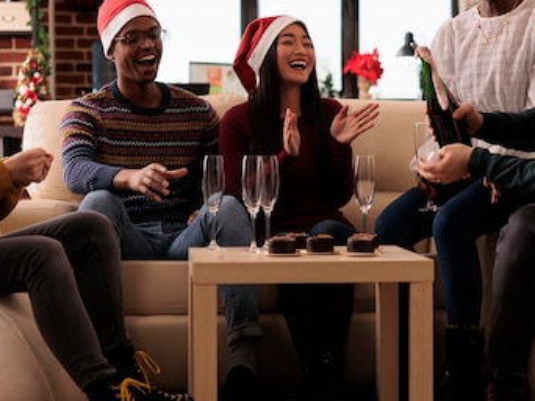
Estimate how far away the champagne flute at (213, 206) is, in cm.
287.7
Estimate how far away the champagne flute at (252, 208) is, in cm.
283.6
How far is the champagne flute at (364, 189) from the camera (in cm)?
292.0
